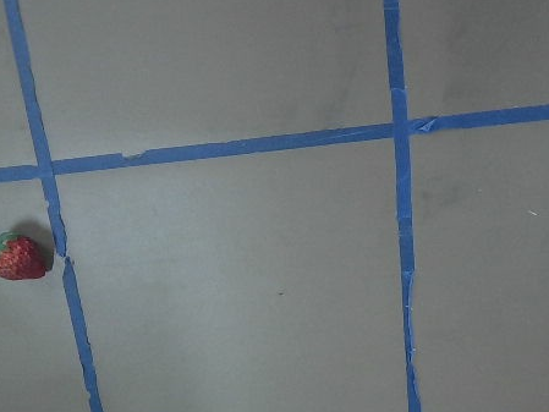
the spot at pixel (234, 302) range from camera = 0.407 m
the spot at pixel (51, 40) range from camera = 0.373 m
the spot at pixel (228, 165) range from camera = 0.386 m
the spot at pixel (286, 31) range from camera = 0.366 m
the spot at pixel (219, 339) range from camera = 0.414 m
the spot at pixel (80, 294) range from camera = 0.410 m
